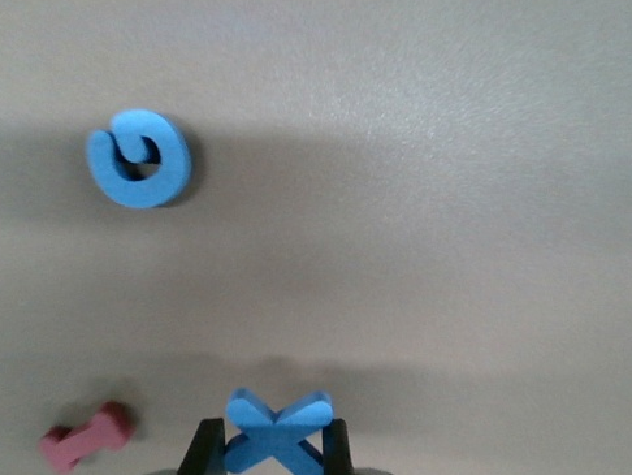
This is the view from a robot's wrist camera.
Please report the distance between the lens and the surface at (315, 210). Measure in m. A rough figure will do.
The camera is 0.18 metres from the surface at (315, 210).
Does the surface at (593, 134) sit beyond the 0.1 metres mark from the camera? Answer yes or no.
Yes.
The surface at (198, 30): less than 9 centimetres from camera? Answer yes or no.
No.
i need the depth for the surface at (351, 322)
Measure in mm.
Roughly 182 millimetres.
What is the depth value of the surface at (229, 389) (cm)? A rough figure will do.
It's about 19 centimetres away.
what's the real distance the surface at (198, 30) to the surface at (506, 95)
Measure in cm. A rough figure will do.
Roughly 10 centimetres.
